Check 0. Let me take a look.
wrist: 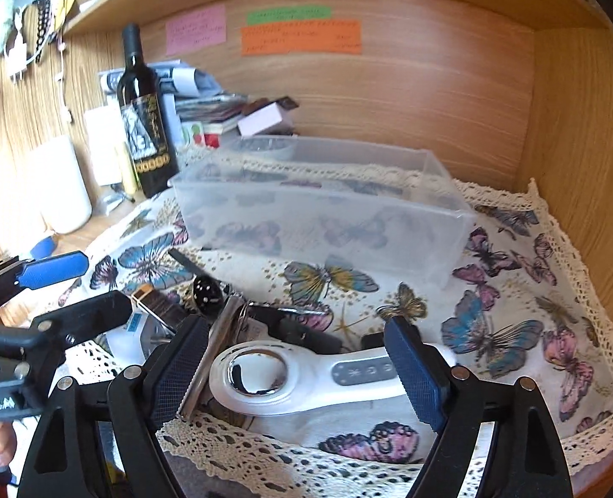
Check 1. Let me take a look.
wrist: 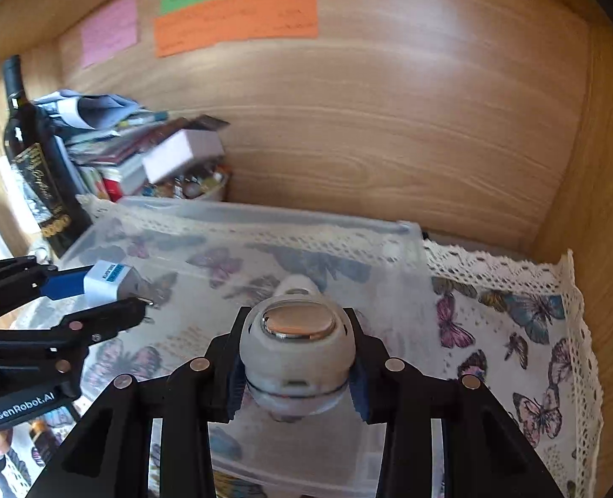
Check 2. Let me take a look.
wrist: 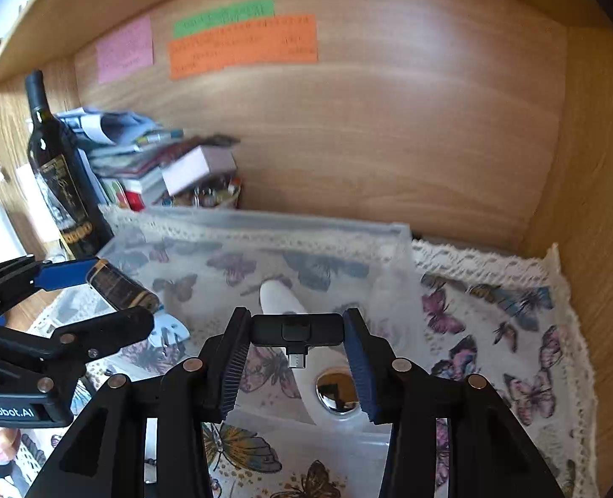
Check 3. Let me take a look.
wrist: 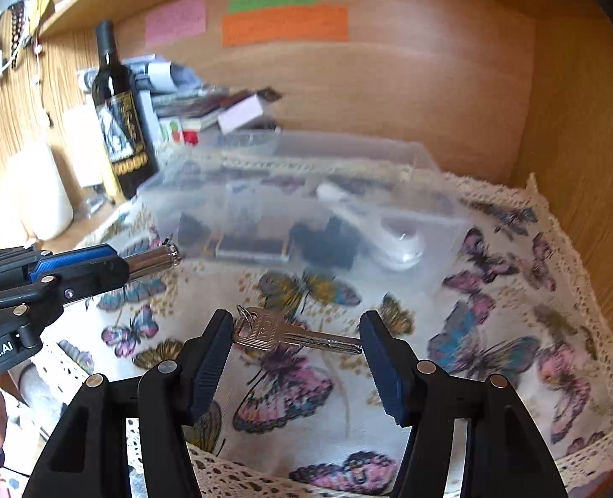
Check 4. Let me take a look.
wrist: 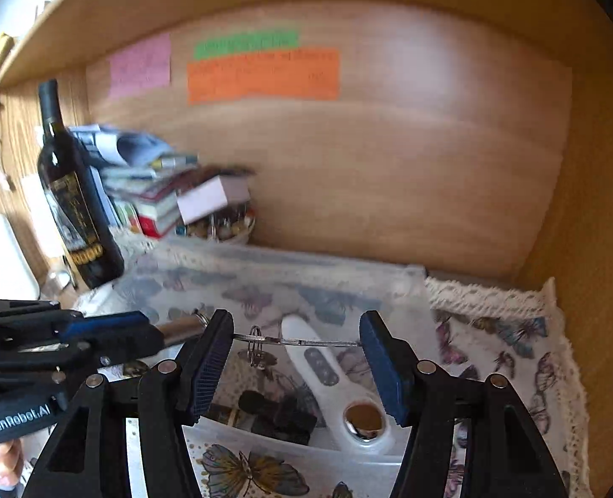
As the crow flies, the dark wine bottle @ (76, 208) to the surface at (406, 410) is 35.1 cm.
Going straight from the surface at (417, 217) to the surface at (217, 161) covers 28.3 cm.
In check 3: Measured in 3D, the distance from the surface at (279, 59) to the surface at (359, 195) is 26.0 cm.
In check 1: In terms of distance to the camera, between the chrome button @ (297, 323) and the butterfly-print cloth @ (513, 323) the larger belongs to the butterfly-print cloth.
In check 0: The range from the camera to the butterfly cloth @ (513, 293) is 19.4 cm.
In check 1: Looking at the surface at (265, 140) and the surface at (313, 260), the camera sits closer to the surface at (313, 260).
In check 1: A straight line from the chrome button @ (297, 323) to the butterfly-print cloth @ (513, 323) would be 22.4 cm long.
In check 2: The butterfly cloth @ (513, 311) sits 20.7 cm from the camera.
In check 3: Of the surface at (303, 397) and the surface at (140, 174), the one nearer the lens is the surface at (303, 397).
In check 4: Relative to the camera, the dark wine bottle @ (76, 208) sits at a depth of 21.6 cm.
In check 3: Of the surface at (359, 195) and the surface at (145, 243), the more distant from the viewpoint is the surface at (359, 195).
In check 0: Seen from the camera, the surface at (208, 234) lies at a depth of 23.7 cm.
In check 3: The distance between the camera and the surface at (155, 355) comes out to 15.1 cm.
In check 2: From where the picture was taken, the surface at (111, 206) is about 27.7 cm away.
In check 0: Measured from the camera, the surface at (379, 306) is 19.4 cm away.
